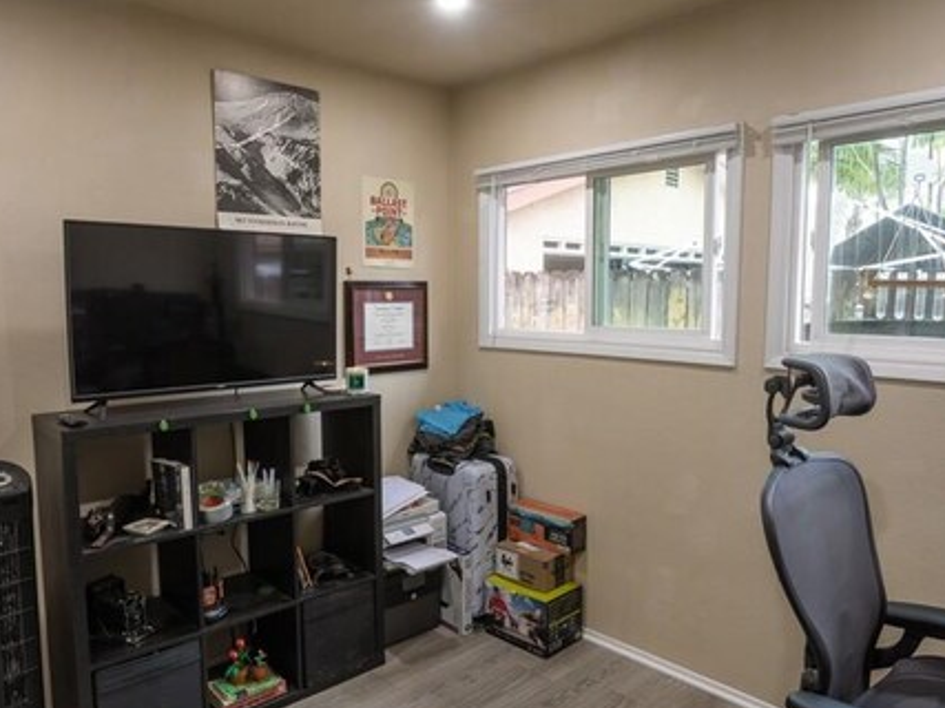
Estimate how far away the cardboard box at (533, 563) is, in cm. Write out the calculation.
Opposite edges: (494, 557), (572, 575)
Physical span ≈ 35.0 cm
Span in the image = √((572 − 494)² + (575 − 557)²) = 80 px
Focal length ≈ 680 px
Distance from the camera = focal length × physical span / span in the image = 680 × 35.0 / 80 = 297.5 cm
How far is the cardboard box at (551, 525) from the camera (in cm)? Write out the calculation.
Opposite edges: (507, 515), (587, 534)
Physical span ≈ 36.5 cm
Span in the image = √((587 − 507)² + (534 − 515)²) = 82 px
Distance from the camera = focal length × physical span / span in the image = 680 × 36.5 / 82 = 302.7 cm
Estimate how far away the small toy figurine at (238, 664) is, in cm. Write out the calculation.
Opposite edges: (238, 636), (236, 686)
Physical span ≈ 18.1 cm
Span in the image = √((238 − 236)² + (686 − 636)²) = 50 px
Distance from the camera = focal length × physical span / span in the image = 680 × 18.1 / 50 = 246.2 cm
